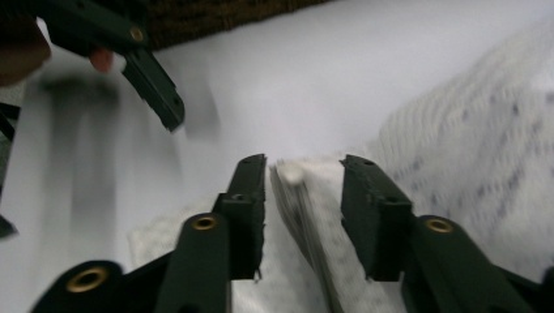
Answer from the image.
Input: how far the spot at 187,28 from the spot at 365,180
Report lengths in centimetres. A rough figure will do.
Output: About 19 cm.
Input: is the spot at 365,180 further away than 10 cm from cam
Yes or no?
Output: No.
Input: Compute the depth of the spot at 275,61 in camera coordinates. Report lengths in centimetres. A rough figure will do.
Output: About 21 cm.
